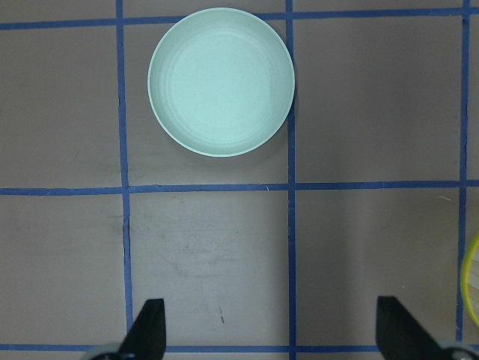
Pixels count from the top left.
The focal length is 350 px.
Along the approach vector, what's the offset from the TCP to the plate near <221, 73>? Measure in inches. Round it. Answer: 14
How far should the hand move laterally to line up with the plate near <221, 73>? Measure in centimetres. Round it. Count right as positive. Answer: -4
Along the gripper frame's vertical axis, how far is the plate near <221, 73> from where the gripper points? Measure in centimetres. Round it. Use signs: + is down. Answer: -17
